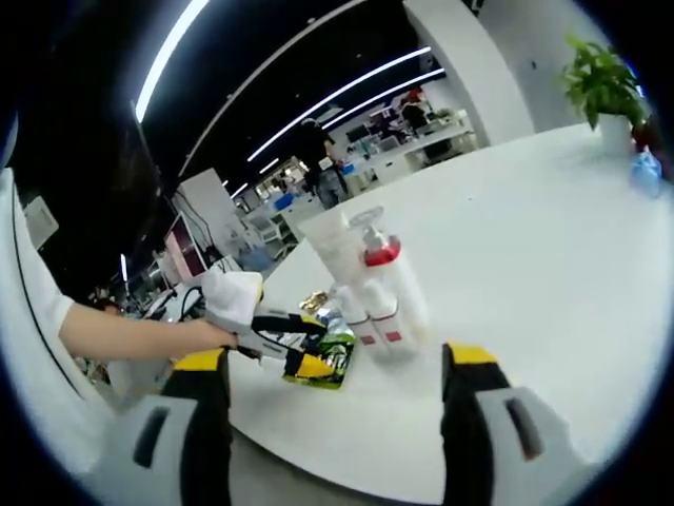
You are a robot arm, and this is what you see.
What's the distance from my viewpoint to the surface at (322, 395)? Approximately 24.5 cm.
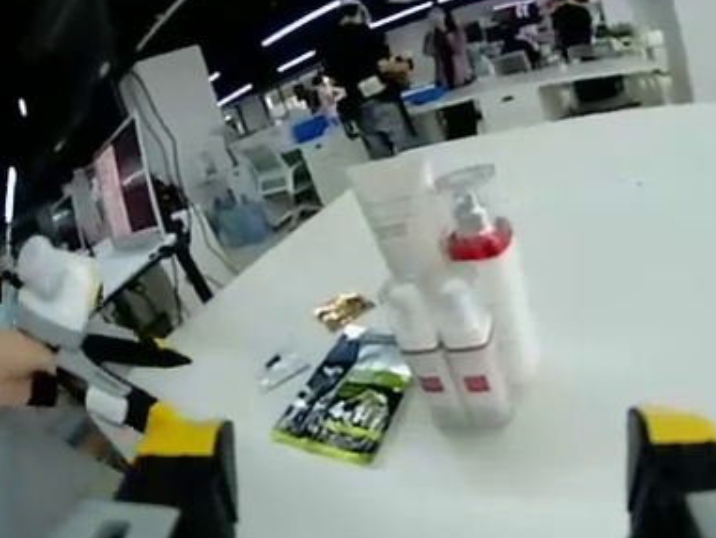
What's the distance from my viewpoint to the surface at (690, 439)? Approximately 6.4 cm.
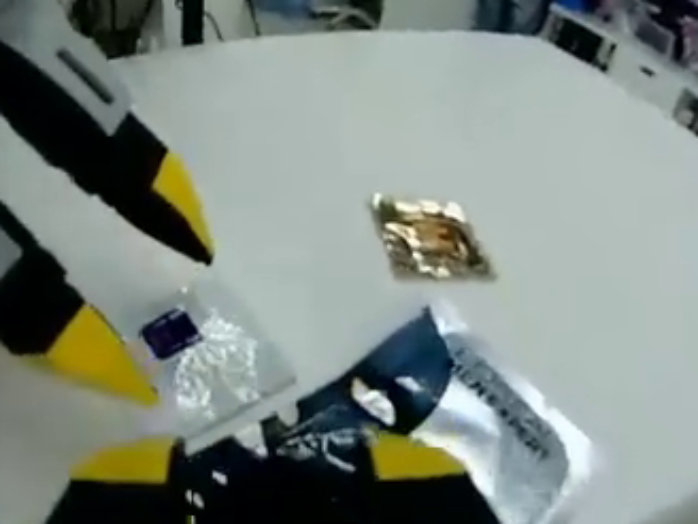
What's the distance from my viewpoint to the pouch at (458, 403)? Approximately 17.9 cm.
